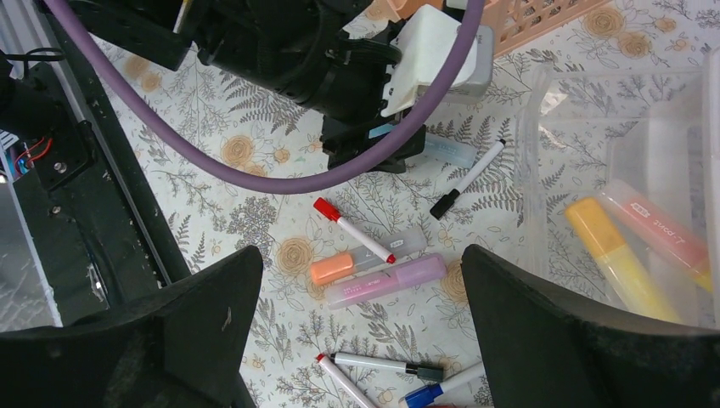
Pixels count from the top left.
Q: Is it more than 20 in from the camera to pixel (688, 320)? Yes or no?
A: No
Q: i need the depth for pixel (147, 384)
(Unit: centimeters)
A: 7.2 cm
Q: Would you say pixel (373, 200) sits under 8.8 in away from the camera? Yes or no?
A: No
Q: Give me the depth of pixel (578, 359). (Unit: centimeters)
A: 6.9 cm
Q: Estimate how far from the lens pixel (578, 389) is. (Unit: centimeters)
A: 6.9 cm
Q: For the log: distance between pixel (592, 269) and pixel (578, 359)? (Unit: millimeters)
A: 311 mm
